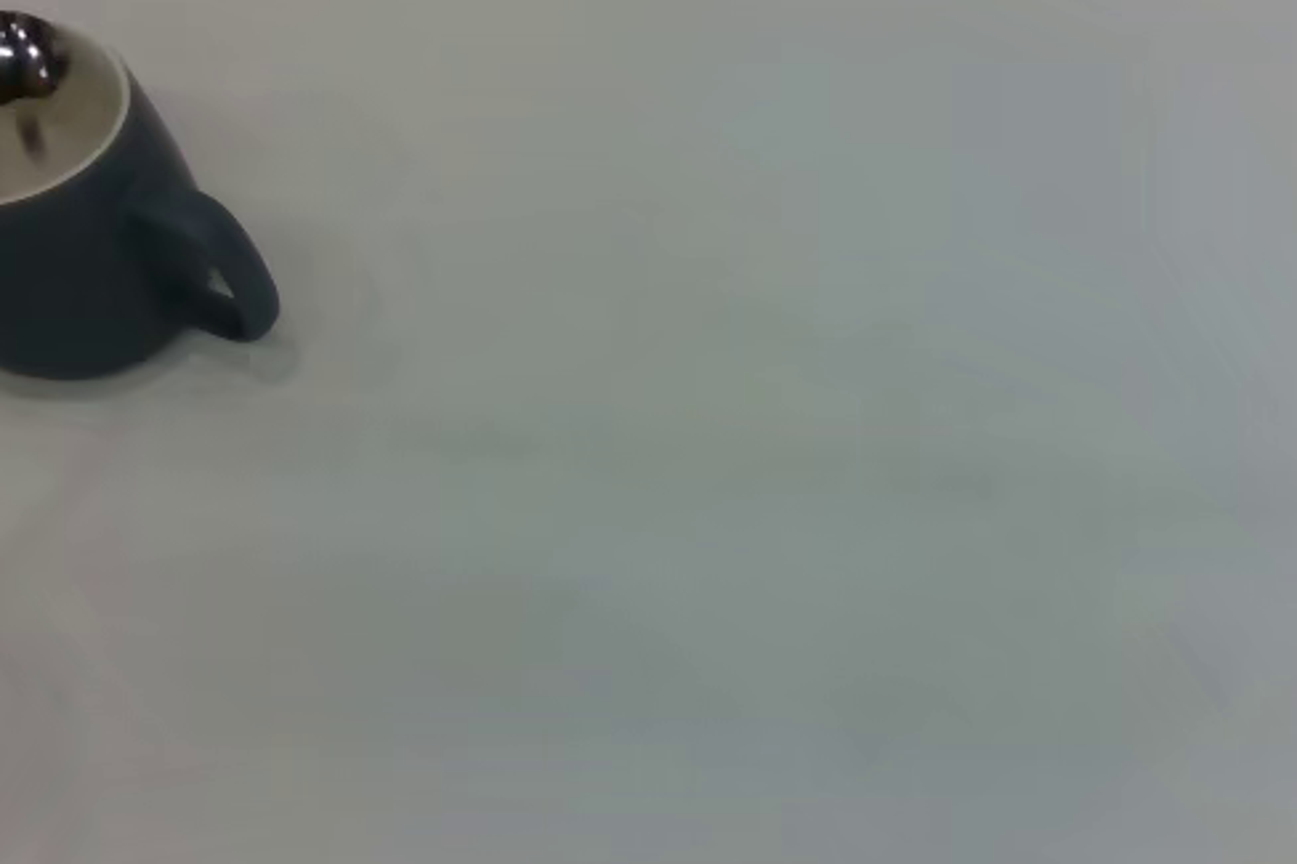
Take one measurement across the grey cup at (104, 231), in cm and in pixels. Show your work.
Real size ≈ 11.0 cm
Edge pixels: (104, 49), (104, 376)
Size in the image = 376 - 49 = 327 px
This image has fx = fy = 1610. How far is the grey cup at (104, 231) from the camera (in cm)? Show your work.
Distance from the camera = focal length × real size / size in the image = 1610 × 11.0 / 327 = 54.2 cm
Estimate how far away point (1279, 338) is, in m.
0.575
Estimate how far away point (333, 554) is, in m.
0.529
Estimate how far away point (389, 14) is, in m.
0.644
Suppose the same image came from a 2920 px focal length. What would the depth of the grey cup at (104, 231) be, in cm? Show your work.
Distance from the camera = focal length × real size / size in the image = 2920 × 11.0 / 327 = 98.2 cm
